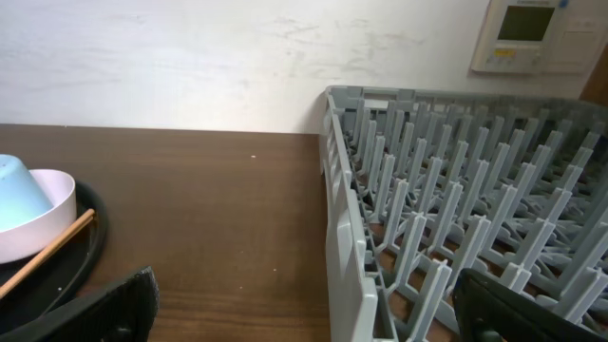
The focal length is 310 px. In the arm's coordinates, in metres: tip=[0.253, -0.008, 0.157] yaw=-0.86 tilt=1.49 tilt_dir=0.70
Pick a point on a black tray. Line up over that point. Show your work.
Black tray: at (49, 288)
Where the gripper would land: below the picture
Gap right in the picture ≈ -0.227 m
Gap up in the picture ≈ 0.126 m
Picture right, in the arm's axes = (cos(yaw), sin(yaw)) = (cos(-0.86), sin(-0.86)) = (0.652, -0.758)
Picture up, in the arm's axes = (-sin(yaw), cos(yaw)) = (0.758, 0.652)
Move = gap right * picture right + gap up * picture up = -0.227 * (0.652, -0.758) + 0.126 * (0.758, 0.652) = (-0.052, 0.254) m
Target = tip + move = (0.253, -0.008) + (-0.052, 0.254) = (0.201, 0.246) m
Length of the move = sqrt((-0.052)^2 + 0.254^2) = 0.259 m
Lined up to begin with (within 0.02 m)? 0.259 >= 0.02, so no
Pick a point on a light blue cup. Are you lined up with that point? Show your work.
Light blue cup: at (26, 203)
Where the gripper would land: below the picture
Gap right in the picture ≈ -0.272 m
Gap up in the picture ≈ 0.182 m
Picture right, in the arm's axes = (cos(yaw), sin(yaw)) = (cos(-0.86), sin(-0.86)) = (0.652, -0.758)
Picture up, in the arm's axes = (-sin(yaw), cos(yaw)) = (0.758, 0.652)
Move = gap right * picture right + gap up * picture up = -0.272 * (0.652, -0.758) + 0.182 * (0.758, 0.652) = (-0.039, 0.325) m
Target = tip + move = (0.253, -0.008) + (-0.039, 0.325) = (0.214, 0.317) m
Length of the move = sqrt((-0.039)^2 + 0.325^2) = 0.327 m
Lined up (within 0.02 m)? 0.327 >= 0.02, so no
